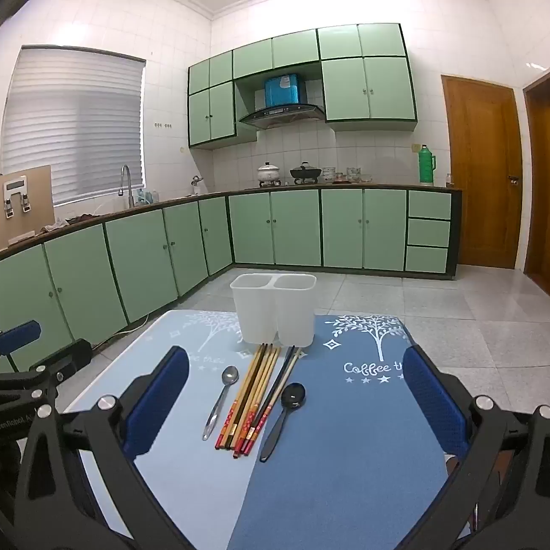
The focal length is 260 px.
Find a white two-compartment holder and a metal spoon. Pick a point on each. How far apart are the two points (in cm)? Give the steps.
White two-compartment holder: at (277, 302), depth ≈ 44.7 cm
Metal spoon: at (230, 375), depth ≈ 39.8 cm
Gap across the image ≈ 14.0 cm
Depth gap = 44.7 − 39.8 = 4.9 cm
Distance = √(gap across the image² + depth gap²) = √(14.0² + 4.9²) = 14.8 cm
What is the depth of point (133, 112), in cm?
168.1
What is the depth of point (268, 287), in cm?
44.4
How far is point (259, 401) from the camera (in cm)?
34.4
